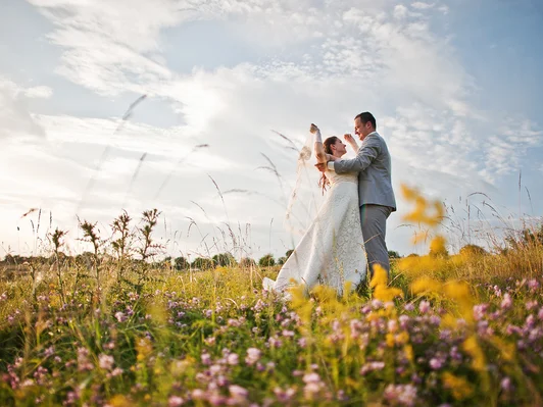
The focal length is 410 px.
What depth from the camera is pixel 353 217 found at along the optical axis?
21.8 feet

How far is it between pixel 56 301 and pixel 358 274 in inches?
171

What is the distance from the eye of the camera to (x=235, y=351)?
10.6 feet

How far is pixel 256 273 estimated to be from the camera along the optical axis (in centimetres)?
729

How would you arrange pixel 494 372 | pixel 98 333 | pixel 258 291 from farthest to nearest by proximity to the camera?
1. pixel 258 291
2. pixel 98 333
3. pixel 494 372

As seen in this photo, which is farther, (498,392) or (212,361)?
(212,361)

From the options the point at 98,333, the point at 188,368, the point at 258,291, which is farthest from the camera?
the point at 258,291

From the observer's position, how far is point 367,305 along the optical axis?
3.77 metres

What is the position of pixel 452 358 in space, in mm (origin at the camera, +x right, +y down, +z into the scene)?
(1132, 970, 2545)

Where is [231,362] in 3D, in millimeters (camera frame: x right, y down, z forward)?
(-245, 968, 2480)

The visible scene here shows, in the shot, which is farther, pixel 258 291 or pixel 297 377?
pixel 258 291

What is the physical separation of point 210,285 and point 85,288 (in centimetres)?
205

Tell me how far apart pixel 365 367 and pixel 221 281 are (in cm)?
529

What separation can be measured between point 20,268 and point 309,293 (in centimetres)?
768

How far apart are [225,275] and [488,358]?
583cm

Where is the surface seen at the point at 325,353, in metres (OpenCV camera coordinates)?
(0.37, 1.04, 2.83)

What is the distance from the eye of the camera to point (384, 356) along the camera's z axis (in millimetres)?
2594

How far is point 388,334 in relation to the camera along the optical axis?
9.09 feet

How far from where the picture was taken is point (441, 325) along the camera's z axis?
3.17 meters

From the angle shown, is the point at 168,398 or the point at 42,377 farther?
the point at 42,377

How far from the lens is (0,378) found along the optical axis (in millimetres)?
3212

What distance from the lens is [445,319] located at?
3.05m

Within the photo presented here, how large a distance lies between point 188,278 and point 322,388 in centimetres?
638
